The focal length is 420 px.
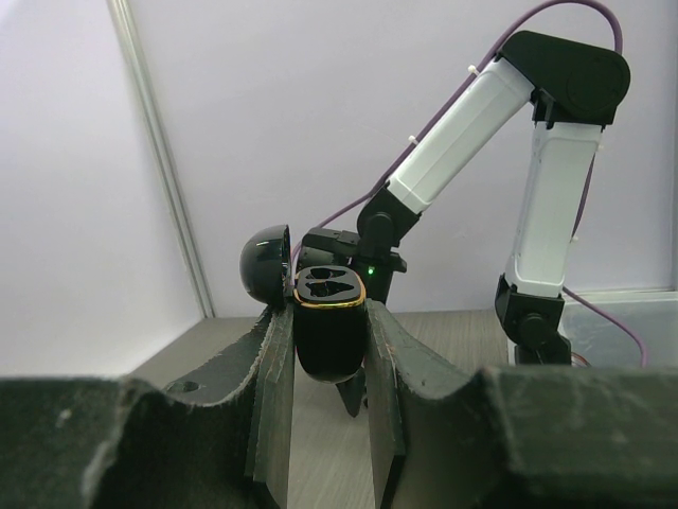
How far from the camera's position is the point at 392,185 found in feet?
1.497

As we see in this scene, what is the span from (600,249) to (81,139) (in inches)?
39.58

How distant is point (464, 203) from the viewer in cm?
79.9

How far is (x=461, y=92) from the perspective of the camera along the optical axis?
1.492 ft

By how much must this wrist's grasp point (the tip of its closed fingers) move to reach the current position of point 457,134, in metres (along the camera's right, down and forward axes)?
(0.126, -0.146, 0.284)

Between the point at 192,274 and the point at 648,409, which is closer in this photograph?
the point at 648,409

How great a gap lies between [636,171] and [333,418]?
0.647m

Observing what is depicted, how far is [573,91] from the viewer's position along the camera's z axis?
0.396 metres

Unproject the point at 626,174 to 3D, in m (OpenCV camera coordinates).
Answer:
(0.494, -0.142, 0.709)

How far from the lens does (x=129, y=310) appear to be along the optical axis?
876mm

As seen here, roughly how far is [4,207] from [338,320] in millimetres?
773

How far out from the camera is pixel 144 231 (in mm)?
931

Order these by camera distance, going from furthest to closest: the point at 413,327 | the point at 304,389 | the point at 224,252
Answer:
the point at 224,252
the point at 413,327
the point at 304,389

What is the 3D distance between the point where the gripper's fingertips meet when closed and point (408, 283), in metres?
0.745

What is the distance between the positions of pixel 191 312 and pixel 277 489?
102.6 cm

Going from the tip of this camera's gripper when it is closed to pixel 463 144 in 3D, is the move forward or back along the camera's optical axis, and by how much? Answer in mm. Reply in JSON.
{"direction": "forward", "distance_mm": 286}

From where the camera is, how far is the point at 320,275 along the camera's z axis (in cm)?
15.3

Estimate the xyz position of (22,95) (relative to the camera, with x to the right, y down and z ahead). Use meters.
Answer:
(-0.544, -0.275, 0.705)

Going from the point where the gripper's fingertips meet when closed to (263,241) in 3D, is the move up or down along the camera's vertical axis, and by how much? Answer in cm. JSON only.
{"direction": "up", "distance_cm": 2.3}

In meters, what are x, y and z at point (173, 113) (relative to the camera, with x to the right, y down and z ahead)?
(-0.383, -0.327, 0.948)

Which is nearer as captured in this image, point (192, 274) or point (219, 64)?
point (219, 64)

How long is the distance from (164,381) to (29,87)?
56.9 cm

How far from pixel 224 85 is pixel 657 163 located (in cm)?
83.4

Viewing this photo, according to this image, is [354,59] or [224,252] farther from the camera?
[224,252]

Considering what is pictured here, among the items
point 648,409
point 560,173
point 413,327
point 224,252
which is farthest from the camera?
point 224,252

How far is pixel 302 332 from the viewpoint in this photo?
0.132 metres

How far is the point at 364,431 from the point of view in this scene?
0.528 metres
